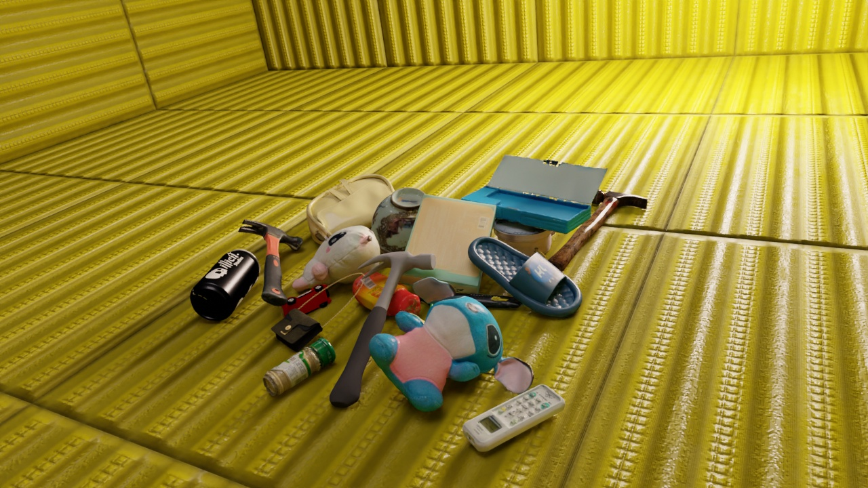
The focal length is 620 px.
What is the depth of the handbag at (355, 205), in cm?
139.2
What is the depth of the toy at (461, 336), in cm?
86.8
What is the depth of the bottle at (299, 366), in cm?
92.6
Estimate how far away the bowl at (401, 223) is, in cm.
126.7
